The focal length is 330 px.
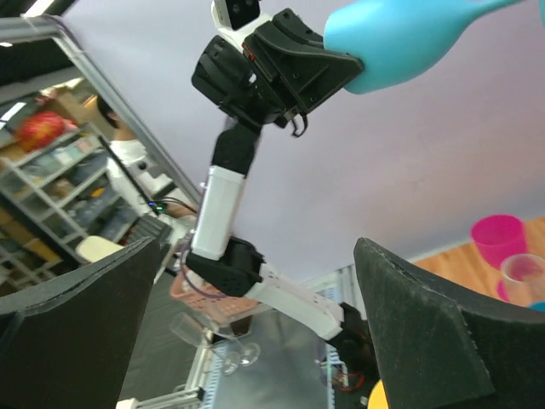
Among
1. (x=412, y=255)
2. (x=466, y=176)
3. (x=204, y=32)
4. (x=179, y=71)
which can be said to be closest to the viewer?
(x=204, y=32)

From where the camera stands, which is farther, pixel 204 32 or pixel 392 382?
pixel 204 32

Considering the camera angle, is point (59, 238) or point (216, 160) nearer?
point (216, 160)

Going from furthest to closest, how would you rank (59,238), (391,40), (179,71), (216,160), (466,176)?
(59,238) > (466,176) > (179,71) > (216,160) > (391,40)

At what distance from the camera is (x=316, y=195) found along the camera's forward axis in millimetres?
873

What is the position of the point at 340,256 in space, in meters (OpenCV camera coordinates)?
(0.205, 0.160, 0.970)

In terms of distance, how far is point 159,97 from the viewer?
0.784m

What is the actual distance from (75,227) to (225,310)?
363.7 centimetres

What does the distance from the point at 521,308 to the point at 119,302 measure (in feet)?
0.374

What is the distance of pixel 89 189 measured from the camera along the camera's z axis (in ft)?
13.667

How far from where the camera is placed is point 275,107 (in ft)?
1.303

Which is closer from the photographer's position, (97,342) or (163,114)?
(97,342)

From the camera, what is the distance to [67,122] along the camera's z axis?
4058mm

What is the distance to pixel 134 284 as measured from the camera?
0.123m

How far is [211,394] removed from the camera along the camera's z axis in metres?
0.897

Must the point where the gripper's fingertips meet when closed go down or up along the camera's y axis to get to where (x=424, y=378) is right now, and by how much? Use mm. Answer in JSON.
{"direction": "down", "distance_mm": 26}

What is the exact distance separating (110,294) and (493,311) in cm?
10.4

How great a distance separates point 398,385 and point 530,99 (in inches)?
32.63

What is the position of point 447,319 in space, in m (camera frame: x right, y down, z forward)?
(0.040, 0.026, 0.073)

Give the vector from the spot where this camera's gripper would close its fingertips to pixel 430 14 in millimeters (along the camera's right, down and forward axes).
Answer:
(127, -161, 98)

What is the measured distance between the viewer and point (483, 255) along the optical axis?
609 millimetres

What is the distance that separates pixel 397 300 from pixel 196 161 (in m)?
0.805

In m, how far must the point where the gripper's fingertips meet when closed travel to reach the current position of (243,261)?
0.424

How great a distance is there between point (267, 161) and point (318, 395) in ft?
1.807

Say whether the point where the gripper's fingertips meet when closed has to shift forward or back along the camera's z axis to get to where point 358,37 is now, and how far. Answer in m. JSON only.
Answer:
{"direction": "forward", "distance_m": 0.130}

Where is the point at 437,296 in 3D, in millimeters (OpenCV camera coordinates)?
(41, 23, 81)

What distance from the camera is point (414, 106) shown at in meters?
0.728
